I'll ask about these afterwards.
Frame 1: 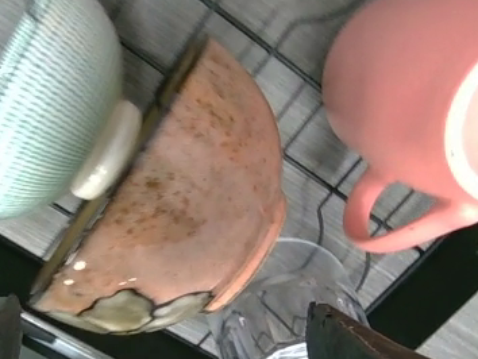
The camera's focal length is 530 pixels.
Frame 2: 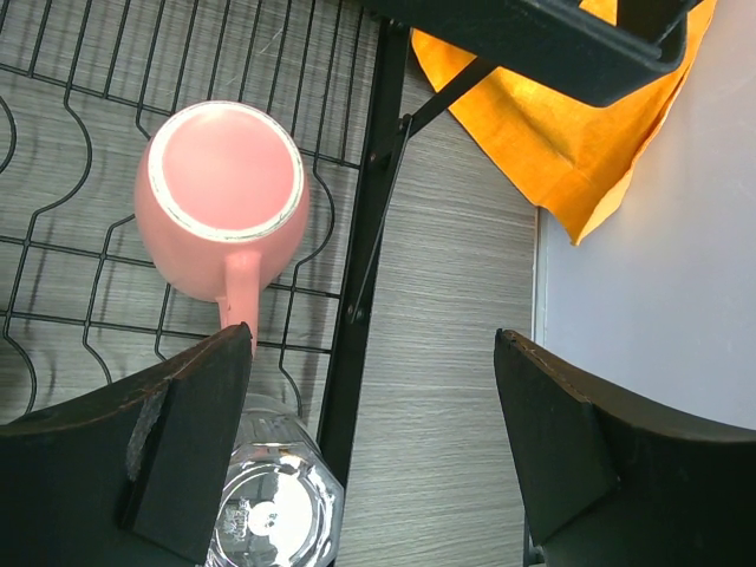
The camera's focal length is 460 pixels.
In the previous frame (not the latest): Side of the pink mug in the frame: right.
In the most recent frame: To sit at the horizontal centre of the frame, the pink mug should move right.
